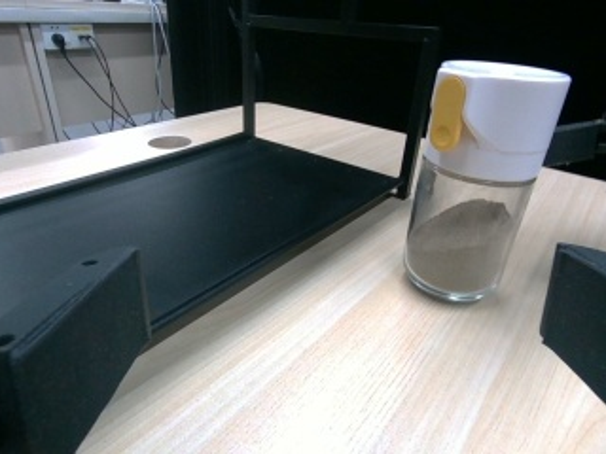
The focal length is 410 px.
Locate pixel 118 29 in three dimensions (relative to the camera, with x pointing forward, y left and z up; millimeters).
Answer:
(1559, 697, 748)

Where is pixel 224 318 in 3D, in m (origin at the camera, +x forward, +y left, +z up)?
(0.229, 0.043, -0.051)

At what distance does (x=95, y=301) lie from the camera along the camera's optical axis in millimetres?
71

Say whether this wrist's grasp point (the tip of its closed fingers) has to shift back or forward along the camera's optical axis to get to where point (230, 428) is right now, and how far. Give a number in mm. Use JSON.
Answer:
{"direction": "forward", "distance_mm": 57}

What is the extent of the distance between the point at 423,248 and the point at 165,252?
161 mm

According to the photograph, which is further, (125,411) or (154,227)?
(154,227)

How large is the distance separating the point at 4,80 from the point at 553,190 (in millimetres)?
1588

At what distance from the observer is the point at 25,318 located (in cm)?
6.1

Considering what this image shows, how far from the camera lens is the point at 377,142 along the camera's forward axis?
527 mm

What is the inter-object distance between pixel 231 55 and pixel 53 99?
64.8 cm

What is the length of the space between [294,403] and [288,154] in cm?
29.7

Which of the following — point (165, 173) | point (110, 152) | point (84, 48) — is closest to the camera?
point (165, 173)

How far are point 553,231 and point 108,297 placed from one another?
35.3cm

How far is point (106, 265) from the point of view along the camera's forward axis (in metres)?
0.079

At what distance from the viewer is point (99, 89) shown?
62.11 inches

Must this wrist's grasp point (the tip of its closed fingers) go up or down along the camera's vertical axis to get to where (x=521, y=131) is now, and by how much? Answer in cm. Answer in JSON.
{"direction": "up", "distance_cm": 5.1}

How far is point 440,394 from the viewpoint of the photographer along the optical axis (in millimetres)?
188

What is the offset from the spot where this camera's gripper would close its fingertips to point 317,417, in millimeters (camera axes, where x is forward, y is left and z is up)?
(63, 6, -74)

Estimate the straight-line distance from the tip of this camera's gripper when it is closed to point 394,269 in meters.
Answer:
0.172

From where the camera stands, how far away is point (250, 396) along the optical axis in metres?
0.185

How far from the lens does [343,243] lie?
30.6cm

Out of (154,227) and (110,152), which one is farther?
(110,152)

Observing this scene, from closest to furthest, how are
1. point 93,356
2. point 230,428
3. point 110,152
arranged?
point 93,356 < point 230,428 < point 110,152

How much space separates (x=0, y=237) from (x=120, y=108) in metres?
1.565

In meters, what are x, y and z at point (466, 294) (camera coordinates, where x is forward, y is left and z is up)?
(0.240, -0.097, -0.040)

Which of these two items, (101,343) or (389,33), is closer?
(101,343)

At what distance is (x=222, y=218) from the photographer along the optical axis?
30.8 centimetres
